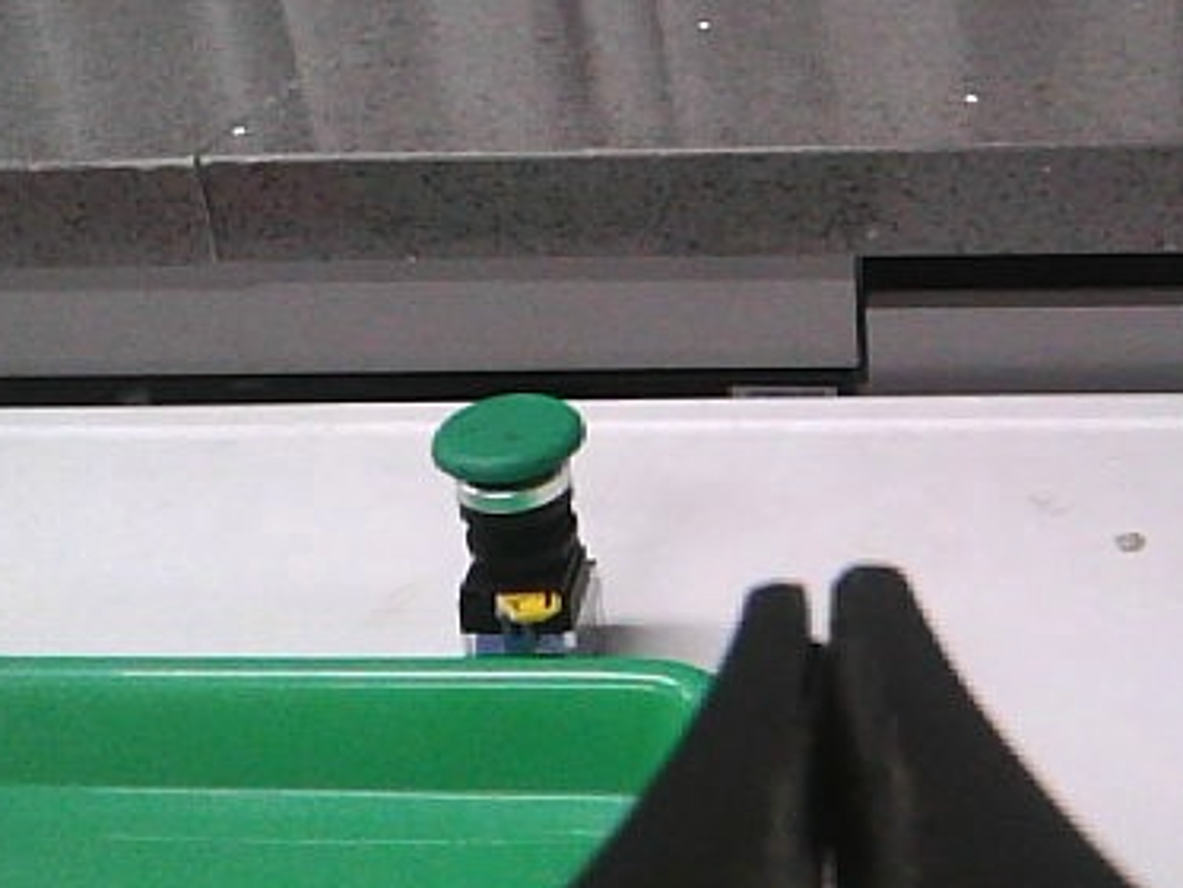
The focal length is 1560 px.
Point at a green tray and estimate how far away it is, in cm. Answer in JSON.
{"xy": [156, 861], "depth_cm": 37.1}
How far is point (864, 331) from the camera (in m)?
0.566
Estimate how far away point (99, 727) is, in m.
0.393
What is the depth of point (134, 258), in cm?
55.3
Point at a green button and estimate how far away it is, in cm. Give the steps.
Pixel: (515, 439)
Edge pixels: (436, 440), (581, 440)
Size in the image = 581 - 436 = 145 px
True size ≈ 3.7 cm
Depth = focal length · true size / size in the image = 1560 · 3.7 / 145 = 39.8 cm
